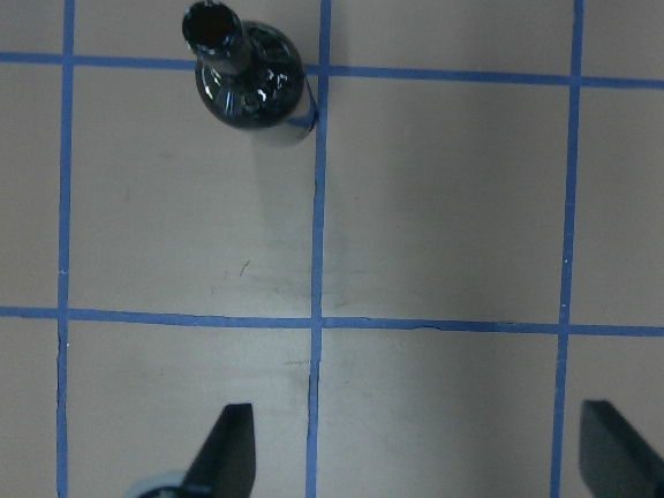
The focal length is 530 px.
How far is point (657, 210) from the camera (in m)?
0.519
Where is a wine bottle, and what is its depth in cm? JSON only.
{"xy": [244, 76], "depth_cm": 31.5}
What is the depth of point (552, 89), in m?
0.512
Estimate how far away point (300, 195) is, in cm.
51.1
